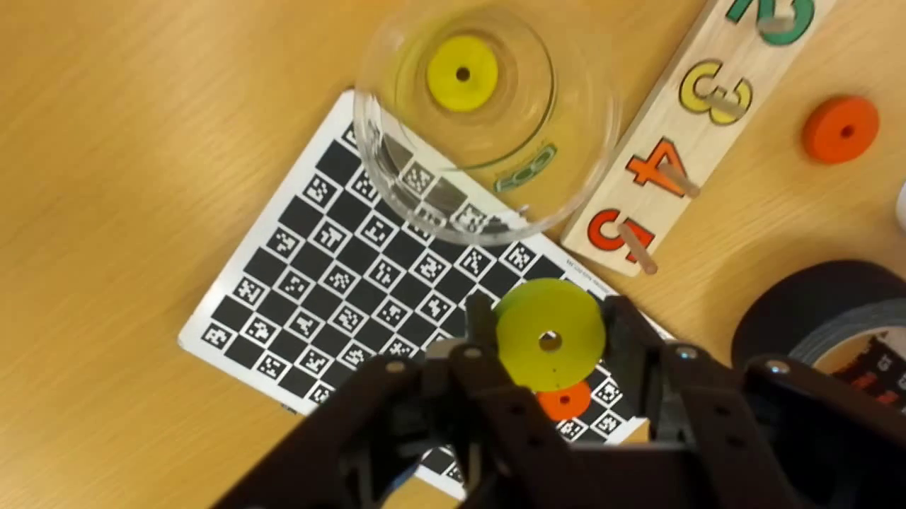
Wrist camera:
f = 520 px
Tell me which of the yellow disc at (463, 69) and the checkered board at (341, 288) sits nearer to the lens.
The yellow disc.
open gripper how much for the yellow disc at (463, 69)?
3.7 centimetres.
